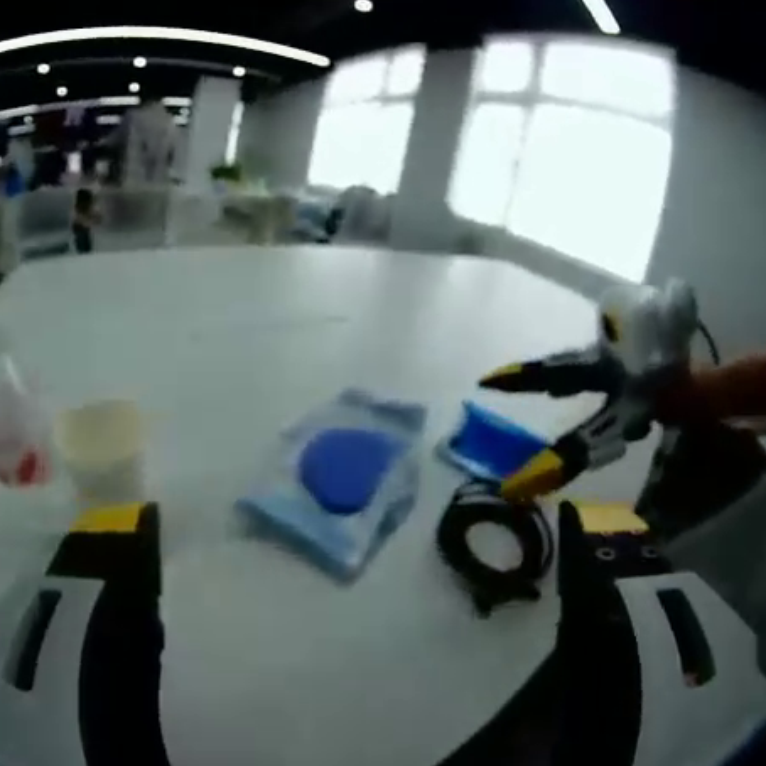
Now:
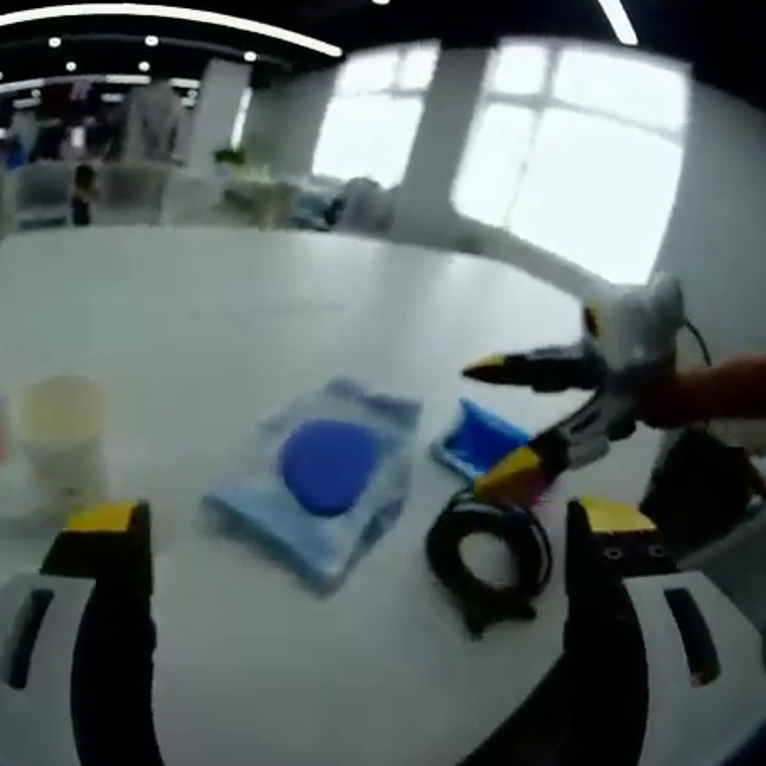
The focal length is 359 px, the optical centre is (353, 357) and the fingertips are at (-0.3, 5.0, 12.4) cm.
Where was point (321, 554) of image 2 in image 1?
[341, 547]
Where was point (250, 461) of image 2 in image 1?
[273, 469]
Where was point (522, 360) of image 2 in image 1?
[539, 366]
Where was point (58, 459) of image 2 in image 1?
[102, 479]
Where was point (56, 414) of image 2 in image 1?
[96, 437]
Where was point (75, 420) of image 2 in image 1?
[113, 442]
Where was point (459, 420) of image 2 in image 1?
[463, 421]
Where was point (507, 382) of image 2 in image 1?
[524, 389]
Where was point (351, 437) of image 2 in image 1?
[364, 443]
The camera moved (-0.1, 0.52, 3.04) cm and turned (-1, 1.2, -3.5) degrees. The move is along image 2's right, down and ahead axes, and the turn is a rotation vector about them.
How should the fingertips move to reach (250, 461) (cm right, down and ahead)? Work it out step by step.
Same point in image 1: (273, 469)
Lens distortion: small
Without the rotation = (273, 469) rotated by (1, -1.2, 3.5) degrees = (259, 457)
Disparity in x = 259 - 250 = 9 px, too small to triangulate
Estimated depth ~ 26.6 cm
Right of the camera ~ -8.1 cm
Down from the camera ~ 8.2 cm
From the fingertips = (right, down, depth) - fingertips = (-8.1, 8.2, 26.6) - (-0.3, 5.0, 12.4) = (-7.8, 3.2, 14.2) cm
Between the fingers? no
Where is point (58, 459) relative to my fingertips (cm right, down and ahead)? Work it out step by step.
Same point in image 1: (102, 479)
Lens distortion: too large to triangulate
Estimated depth ~ 14.5 cm
Right of the camera ~ -16.7 cm
Down from the camera ~ 5.8 cm
From the fingertips = (right, down, depth) - fingertips = (-16.7, 5.8, 14.5) - (-0.3, 5.0, 12.4) = (-16.4, 0.8, 2.1) cm
Between the fingers? no
